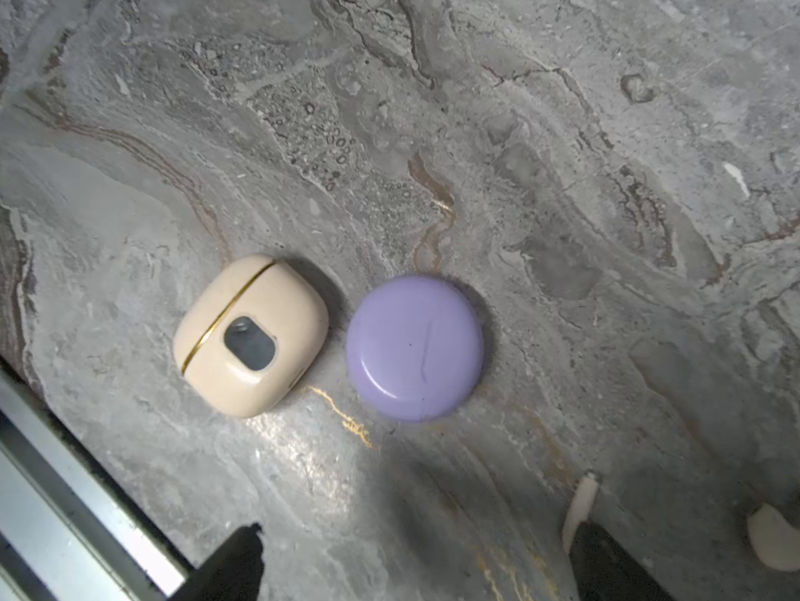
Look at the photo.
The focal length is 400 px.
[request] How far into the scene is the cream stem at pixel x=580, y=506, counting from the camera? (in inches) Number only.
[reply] 5.5
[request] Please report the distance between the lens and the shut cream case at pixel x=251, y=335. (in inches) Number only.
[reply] 5.4
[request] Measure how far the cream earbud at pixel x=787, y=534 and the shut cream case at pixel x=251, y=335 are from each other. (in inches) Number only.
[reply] 7.3
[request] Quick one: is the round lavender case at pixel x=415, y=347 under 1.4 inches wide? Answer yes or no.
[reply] No.
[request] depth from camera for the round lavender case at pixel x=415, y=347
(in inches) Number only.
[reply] 5.3
